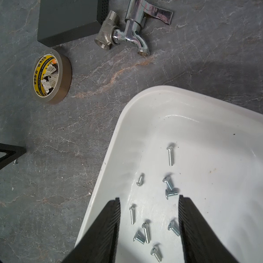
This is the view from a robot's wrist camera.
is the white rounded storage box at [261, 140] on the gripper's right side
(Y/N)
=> Y
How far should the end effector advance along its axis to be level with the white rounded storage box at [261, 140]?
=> About 0.053 metres
